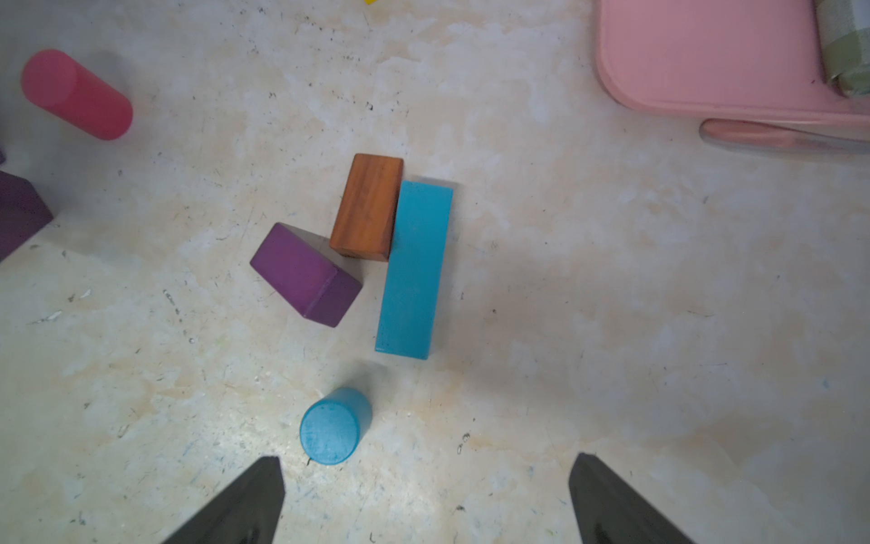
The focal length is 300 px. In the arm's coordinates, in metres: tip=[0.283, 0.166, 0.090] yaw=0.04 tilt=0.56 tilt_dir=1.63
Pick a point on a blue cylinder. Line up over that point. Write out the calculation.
Blue cylinder: at (335, 425)
Going straight down, the gripper lands at: (433, 398)
Gap right in the picture ≈ -0.046 m
Gap up in the picture ≈ -0.005 m
Picture right, in the arm's axes = (cos(yaw), sin(yaw)) = (cos(0.04), sin(0.04)) = (0.999, 0.040)
Picture up, in the arm's axes = (-sin(yaw), cos(yaw)) = (-0.040, 0.999)
Move = gap right · picture right + gap up · picture up = -0.046 · (0.999, 0.040) + (-0.005) · (-0.040, 0.999) = (-0.046, -0.007) m
Goal = tip + move = (0.283, 0.166) + (-0.046, -0.007) = (0.237, 0.159) m
Distance to move = √((-0.046)² + (-0.007)²) = 0.047 m
Lined up before moving (within 0.02 m)? 0.047 ≥ 0.02, so no
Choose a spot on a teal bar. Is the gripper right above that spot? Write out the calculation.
Teal bar: at (414, 269)
Going straight down, the gripper lands at: (433, 398)
Gap right in the picture ≈ -0.010 m
Gap up in the picture ≈ 0.067 m
Picture right, in the arm's axes = (cos(yaw), sin(yaw)) = (cos(0.04), sin(0.04)) = (0.999, 0.040)
Picture up, in the arm's axes = (-sin(yaw), cos(yaw)) = (-0.040, 0.999)
Move = gap right · picture right + gap up · picture up = -0.010 · (0.999, 0.040) + 0.067 · (-0.040, 0.999) = (-0.013, 0.067) m
Goal = tip + move = (0.283, 0.166) + (-0.013, 0.067) = (0.270, 0.233) m
Distance to move = √((-0.013)² + 0.067²) = 0.068 m
Lined up (within 0.02 m)? 0.068 ≥ 0.02, so no
